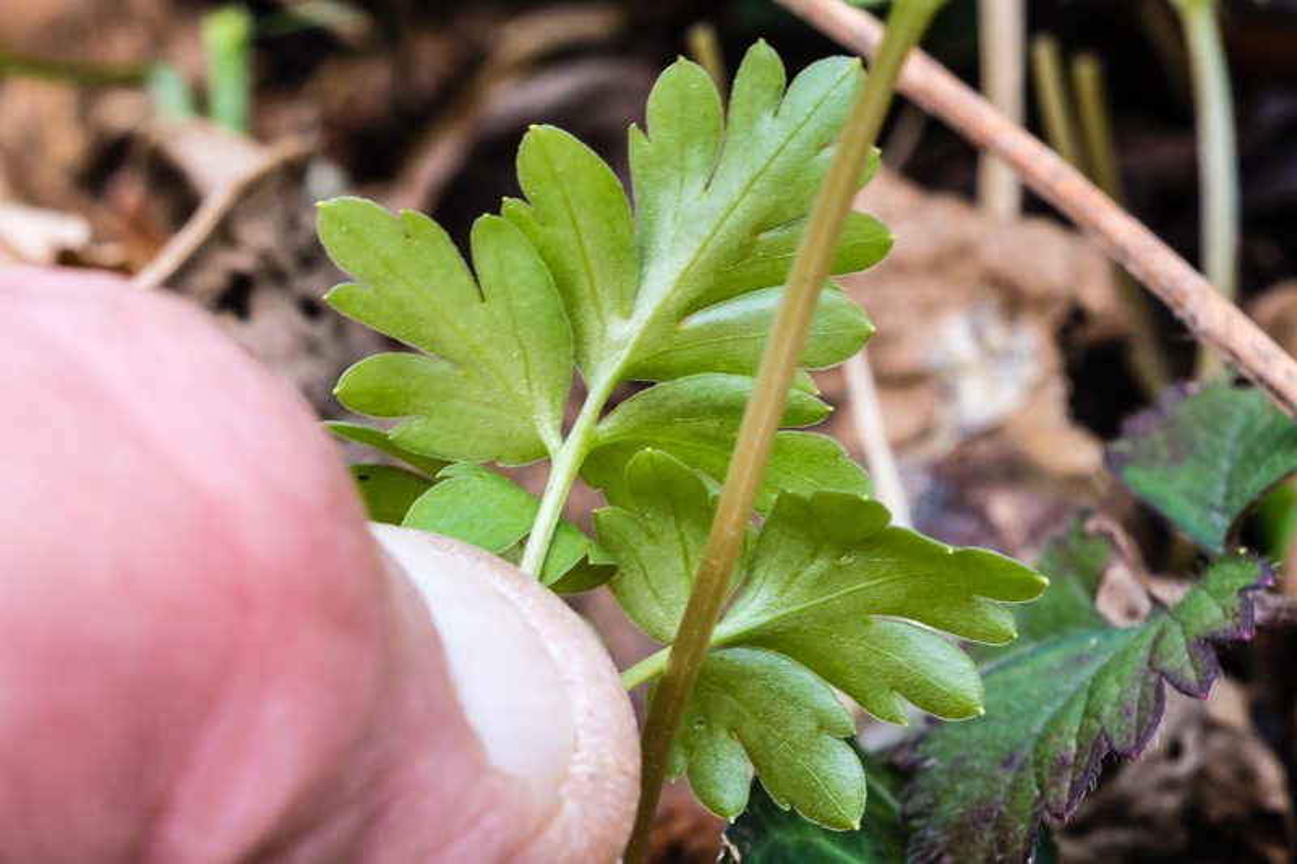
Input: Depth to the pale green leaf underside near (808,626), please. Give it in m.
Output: The camera is 0.070 meters from the pale green leaf underside near (808,626).
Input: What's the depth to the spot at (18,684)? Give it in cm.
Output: Looks like 4.7 centimeters.
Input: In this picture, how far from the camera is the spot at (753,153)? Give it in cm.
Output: That's 7.1 centimeters.
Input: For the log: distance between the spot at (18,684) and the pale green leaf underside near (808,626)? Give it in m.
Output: Roughly 0.038 meters.
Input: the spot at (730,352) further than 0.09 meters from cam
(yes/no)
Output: No.
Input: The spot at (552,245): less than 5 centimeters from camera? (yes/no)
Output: No.
